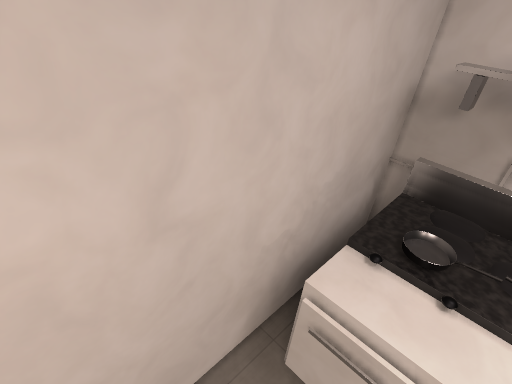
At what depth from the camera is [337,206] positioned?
2.418 m

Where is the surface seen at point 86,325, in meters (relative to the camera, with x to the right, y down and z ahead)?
(-0.608, 0.478, 1.086)

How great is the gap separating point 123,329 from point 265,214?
84.7 cm

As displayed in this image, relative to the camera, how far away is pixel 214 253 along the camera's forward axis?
1.467 meters

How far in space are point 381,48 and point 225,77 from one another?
1196 millimetres

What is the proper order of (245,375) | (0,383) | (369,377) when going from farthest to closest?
(245,375), (369,377), (0,383)

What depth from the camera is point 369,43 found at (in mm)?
1646

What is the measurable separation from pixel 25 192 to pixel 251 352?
1.889m

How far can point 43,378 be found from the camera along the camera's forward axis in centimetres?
105.2

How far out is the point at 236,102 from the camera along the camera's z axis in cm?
113.2

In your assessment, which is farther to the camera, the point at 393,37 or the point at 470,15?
the point at 470,15

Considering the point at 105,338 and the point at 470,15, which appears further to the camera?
the point at 470,15

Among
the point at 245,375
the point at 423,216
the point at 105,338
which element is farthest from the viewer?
the point at 423,216

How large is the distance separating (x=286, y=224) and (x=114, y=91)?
1319 millimetres

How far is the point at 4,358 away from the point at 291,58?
56.03 inches

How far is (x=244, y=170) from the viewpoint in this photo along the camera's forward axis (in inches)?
53.09

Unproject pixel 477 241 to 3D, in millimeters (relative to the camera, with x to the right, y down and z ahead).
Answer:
(1486, 332, 2033)

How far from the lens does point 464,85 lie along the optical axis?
2295mm

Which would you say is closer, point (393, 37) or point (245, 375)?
point (393, 37)

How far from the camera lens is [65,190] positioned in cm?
82.2

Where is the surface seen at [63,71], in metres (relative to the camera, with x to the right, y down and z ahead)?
(-0.444, -0.278, 0.699)

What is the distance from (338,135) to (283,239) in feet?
2.429

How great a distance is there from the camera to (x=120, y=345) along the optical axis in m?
1.268
